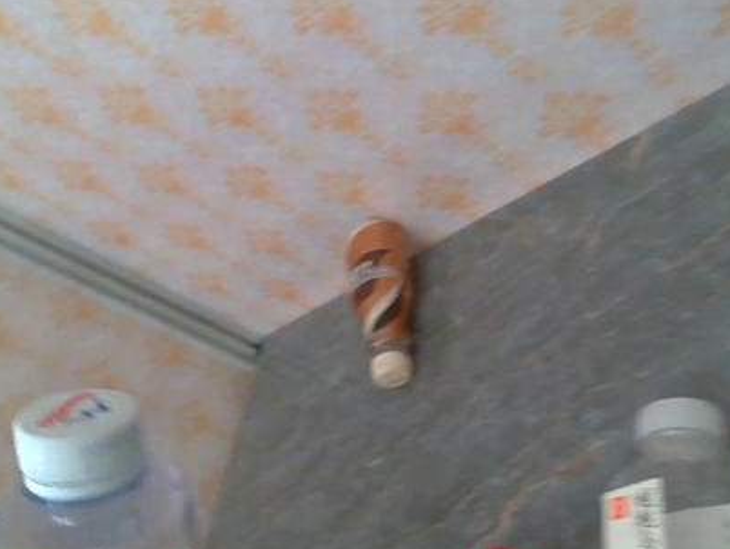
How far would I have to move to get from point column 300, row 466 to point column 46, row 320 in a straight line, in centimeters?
Roughly 36.2 centimeters.

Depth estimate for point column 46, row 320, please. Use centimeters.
Roughly 83.1 centimeters.

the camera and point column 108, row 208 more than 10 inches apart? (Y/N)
Y.

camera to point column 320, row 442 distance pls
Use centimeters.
Roughly 67.6 centimeters.

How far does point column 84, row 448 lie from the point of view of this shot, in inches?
Roughly 7.2 inches.

